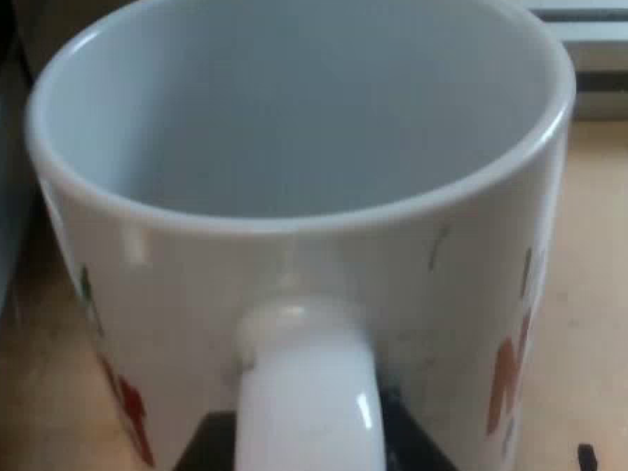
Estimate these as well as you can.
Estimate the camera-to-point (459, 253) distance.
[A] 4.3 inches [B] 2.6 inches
A
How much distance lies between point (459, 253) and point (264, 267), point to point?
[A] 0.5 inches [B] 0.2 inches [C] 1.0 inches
C
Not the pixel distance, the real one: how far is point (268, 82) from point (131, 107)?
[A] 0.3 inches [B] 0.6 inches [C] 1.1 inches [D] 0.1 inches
C
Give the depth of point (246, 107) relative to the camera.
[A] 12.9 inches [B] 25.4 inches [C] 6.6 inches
C
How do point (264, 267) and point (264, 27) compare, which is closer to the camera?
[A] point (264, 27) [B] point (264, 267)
B
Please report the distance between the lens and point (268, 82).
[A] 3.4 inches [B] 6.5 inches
B
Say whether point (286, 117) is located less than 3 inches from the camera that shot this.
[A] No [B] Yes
A
